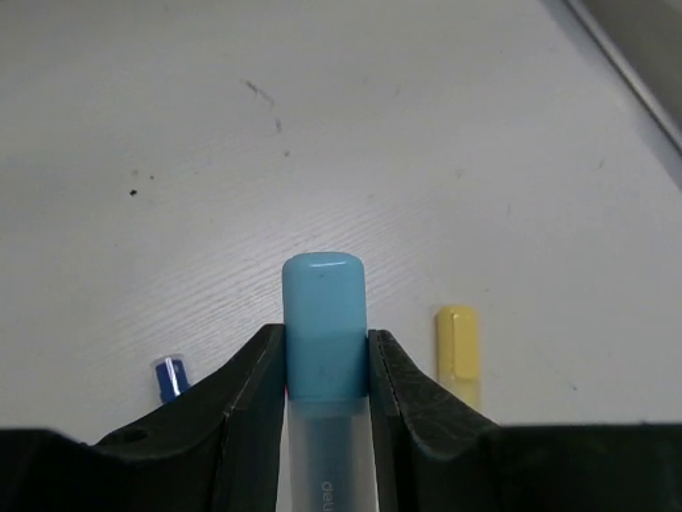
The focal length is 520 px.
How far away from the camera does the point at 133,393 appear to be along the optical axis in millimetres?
266

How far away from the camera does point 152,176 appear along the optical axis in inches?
12.29

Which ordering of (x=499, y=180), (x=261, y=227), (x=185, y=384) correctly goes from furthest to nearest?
(x=499, y=180) > (x=261, y=227) > (x=185, y=384)

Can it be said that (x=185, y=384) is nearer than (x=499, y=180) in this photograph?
Yes

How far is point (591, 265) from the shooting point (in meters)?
0.352

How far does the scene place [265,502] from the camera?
102 mm

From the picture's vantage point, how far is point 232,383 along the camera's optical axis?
0.323 feet

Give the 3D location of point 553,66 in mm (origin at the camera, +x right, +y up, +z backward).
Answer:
(168, 150, -412)

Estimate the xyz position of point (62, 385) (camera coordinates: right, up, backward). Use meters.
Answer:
(-0.142, -0.066, -0.261)

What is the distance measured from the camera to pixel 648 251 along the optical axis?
1.203 feet

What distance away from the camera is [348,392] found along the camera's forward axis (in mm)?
137

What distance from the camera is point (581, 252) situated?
354mm

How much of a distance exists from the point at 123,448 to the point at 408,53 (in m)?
0.374

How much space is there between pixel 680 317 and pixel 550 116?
0.172 m

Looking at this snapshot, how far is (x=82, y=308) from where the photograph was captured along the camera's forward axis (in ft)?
0.908

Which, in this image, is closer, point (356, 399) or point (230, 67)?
point (356, 399)

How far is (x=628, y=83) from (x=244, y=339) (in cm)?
37.7

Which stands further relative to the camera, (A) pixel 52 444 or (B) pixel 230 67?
(B) pixel 230 67

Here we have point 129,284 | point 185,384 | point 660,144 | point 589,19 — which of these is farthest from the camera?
point 589,19

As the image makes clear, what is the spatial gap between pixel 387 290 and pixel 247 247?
0.088 m

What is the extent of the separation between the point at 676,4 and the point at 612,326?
27.7 cm

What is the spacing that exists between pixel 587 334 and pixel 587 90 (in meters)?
0.202

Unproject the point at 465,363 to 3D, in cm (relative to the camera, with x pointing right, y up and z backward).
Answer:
(7.2, -6.2, -29.5)
